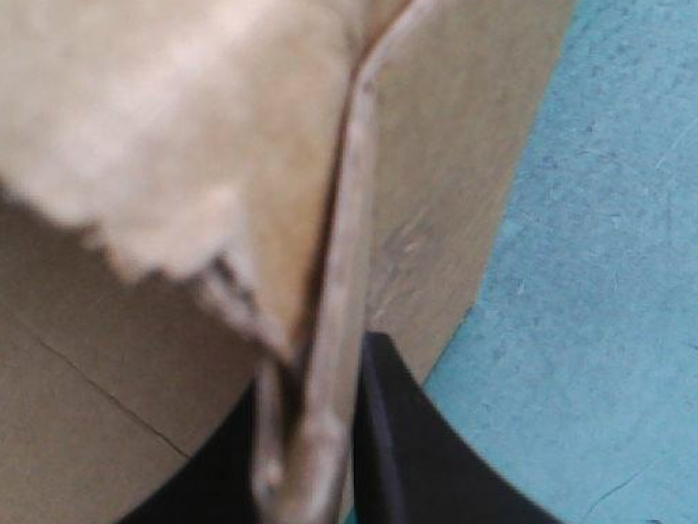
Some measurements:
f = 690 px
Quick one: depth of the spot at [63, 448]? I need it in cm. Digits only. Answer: 22.6
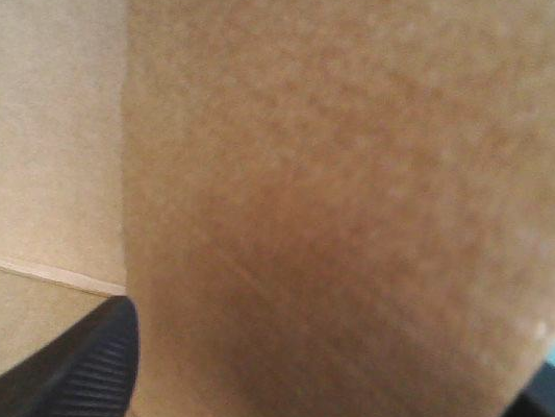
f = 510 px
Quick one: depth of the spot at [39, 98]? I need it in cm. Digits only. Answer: 20.7
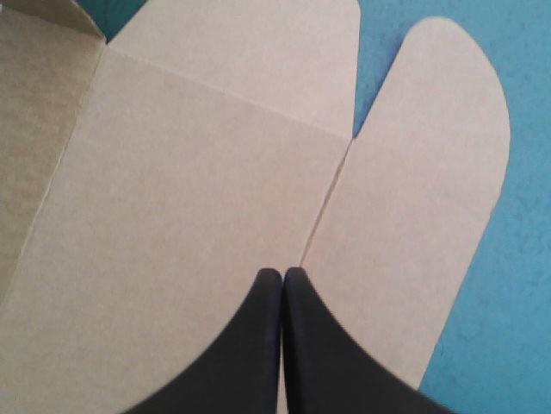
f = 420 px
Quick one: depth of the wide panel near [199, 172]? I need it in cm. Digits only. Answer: 30.0
